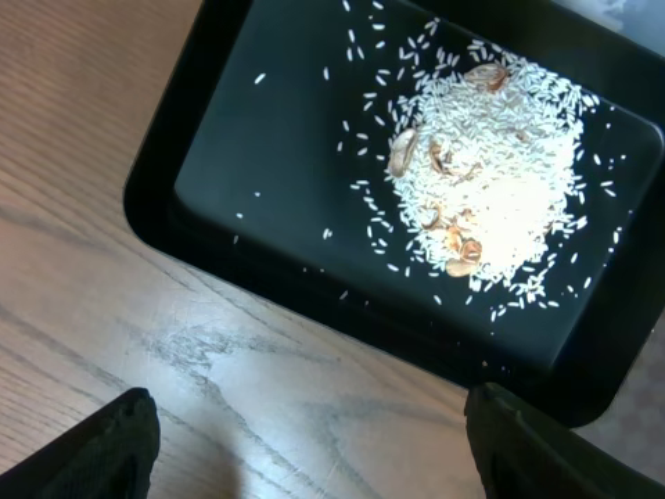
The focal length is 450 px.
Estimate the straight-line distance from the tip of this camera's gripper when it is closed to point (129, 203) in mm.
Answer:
160

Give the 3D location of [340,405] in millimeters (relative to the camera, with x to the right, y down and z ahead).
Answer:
(4, 94, 273)

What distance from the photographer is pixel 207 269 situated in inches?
8.74

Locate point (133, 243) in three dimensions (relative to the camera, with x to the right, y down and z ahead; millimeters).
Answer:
(-115, -4, 255)

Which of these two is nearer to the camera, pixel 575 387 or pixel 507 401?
pixel 507 401

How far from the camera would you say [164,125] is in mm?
217

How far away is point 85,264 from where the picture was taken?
0.254 meters

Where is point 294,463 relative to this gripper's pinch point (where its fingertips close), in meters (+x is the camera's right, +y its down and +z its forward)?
(-0.018, 0.098, 0.180)

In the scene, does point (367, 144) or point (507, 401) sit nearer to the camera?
point (507, 401)

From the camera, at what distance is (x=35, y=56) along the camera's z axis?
24.1cm

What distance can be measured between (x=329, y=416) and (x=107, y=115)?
0.715 feet

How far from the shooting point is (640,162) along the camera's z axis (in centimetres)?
26.5

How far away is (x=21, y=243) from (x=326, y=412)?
0.206m

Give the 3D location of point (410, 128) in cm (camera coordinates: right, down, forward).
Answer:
(4.3, -6.7, 25.3)

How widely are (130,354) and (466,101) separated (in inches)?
9.53

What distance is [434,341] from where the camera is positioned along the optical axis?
267mm

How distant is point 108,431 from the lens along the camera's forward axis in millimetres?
74

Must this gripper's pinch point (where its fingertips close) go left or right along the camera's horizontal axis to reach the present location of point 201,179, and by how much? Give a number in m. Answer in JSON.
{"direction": "left", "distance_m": 0.068}

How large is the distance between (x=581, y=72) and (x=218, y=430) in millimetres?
291

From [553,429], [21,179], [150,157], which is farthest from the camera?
[21,179]

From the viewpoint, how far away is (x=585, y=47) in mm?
231

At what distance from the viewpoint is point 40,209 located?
249 millimetres

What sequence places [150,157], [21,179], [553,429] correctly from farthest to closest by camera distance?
1. [21,179]
2. [150,157]
3. [553,429]

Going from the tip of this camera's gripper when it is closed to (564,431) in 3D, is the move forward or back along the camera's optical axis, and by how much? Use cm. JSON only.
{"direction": "back", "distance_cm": 2.3}

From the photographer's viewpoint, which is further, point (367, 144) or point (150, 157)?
point (367, 144)

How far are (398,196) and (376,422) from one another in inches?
5.38

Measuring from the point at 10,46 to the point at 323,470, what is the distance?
30.7 cm
